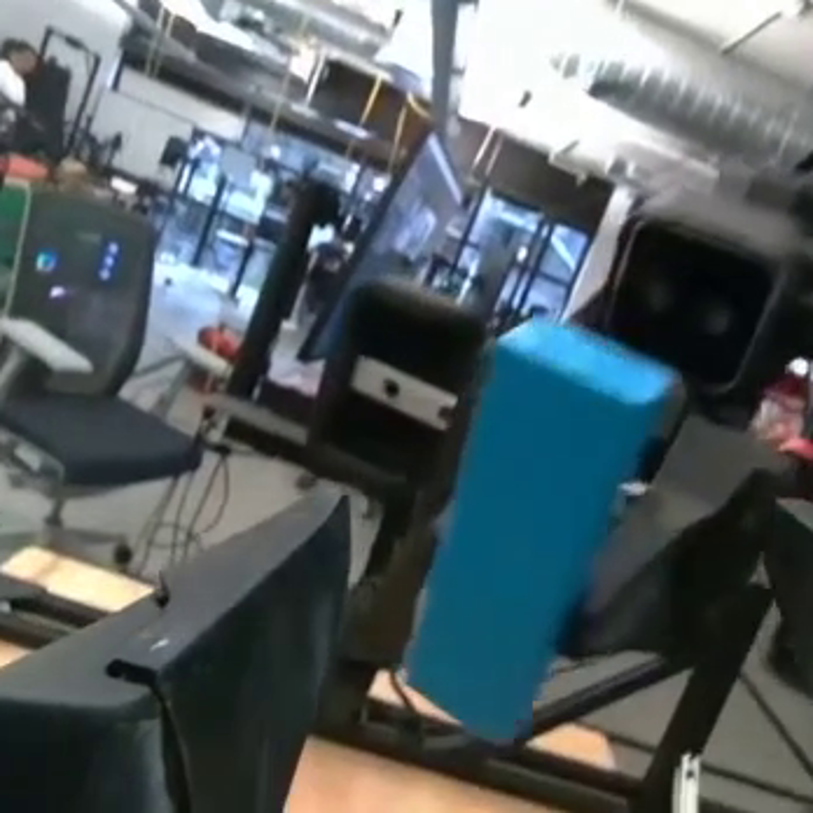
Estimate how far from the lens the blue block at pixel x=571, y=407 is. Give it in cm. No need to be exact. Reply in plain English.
The blue block at pixel x=571, y=407 lies at roughly 12 cm from the camera.
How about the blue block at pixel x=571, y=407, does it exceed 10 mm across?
yes
